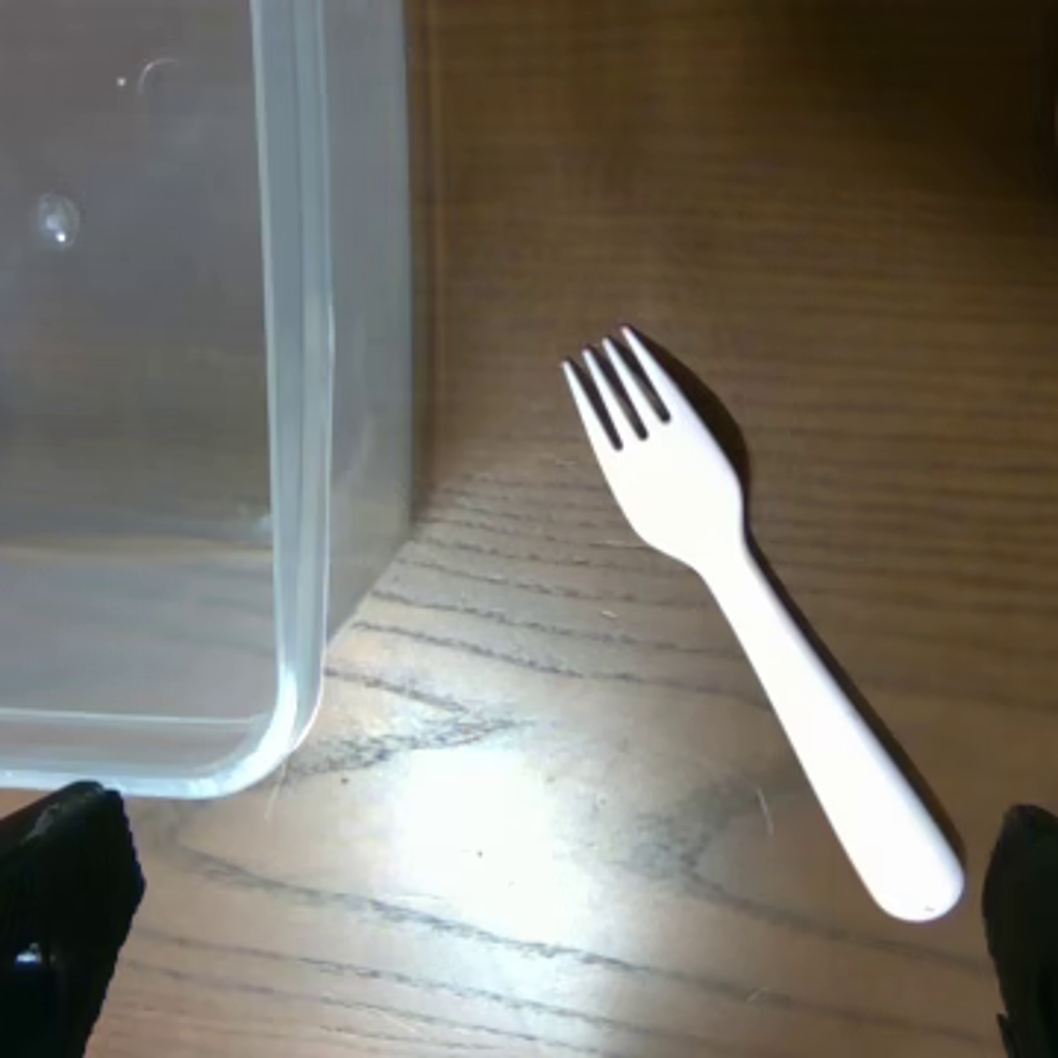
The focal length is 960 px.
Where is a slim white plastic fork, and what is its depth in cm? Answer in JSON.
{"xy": [668, 471], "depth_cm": 21.5}
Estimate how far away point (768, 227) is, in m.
0.208
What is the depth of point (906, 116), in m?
0.200
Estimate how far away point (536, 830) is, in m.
0.244
